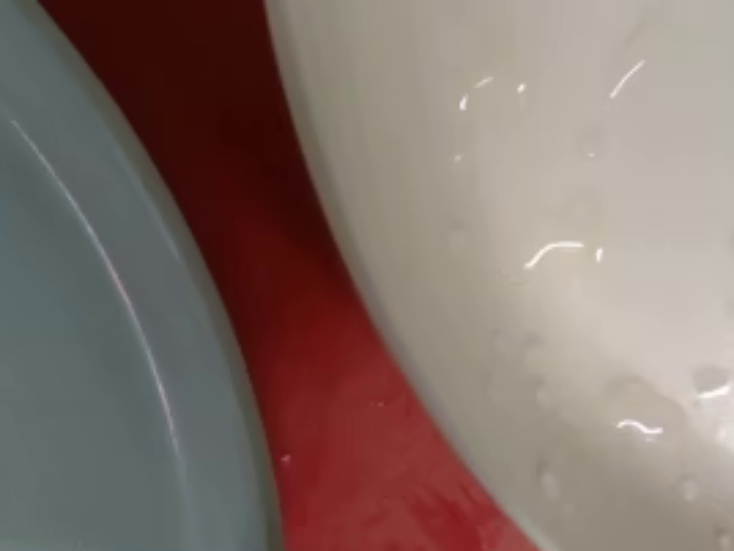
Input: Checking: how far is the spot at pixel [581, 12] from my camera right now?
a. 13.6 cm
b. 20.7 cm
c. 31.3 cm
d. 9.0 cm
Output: d. 9.0 cm
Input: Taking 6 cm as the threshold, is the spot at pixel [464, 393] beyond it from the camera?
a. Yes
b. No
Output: a. Yes
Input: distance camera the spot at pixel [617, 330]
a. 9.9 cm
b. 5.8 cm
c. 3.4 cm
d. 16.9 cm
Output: a. 9.9 cm
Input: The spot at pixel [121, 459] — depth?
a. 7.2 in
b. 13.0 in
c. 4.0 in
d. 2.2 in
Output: c. 4.0 in
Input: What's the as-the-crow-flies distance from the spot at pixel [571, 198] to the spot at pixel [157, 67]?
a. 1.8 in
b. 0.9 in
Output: a. 1.8 in
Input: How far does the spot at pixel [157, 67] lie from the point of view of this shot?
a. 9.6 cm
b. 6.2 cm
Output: a. 9.6 cm
